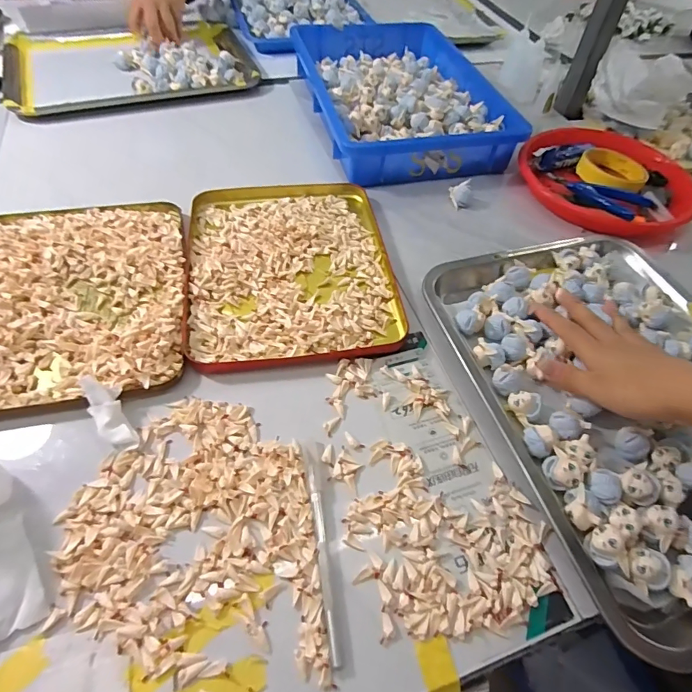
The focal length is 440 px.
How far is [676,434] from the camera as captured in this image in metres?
0.340

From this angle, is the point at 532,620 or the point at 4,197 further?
the point at 4,197

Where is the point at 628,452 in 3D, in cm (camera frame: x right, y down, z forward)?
(21.9, 8.3, 33.3)

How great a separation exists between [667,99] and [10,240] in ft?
2.661

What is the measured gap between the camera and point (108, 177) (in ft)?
2.290

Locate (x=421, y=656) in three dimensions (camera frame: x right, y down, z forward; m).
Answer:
(0.047, 0.190, 0.268)

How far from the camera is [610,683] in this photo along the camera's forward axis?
828 mm

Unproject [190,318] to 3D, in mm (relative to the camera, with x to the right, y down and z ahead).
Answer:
(-141, -25, 408)

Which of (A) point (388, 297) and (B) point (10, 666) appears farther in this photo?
(A) point (388, 297)

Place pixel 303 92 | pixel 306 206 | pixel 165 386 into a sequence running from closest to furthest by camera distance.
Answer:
pixel 165 386 → pixel 306 206 → pixel 303 92

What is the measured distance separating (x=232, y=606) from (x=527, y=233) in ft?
1.519

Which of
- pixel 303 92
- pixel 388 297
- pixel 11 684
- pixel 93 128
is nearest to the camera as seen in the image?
pixel 11 684

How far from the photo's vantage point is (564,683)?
823 mm

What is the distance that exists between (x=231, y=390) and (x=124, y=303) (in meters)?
0.144

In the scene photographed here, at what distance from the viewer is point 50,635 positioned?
26.8 cm

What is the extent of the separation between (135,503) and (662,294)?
0.511 meters

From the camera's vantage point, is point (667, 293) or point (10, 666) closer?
point (10, 666)

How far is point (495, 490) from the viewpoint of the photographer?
0.327 m

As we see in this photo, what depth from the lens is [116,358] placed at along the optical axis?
0.373 m

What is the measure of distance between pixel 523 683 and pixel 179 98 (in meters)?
1.169

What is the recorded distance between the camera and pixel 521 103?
71.9 cm

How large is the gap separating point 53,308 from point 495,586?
0.430m

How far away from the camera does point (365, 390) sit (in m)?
0.376
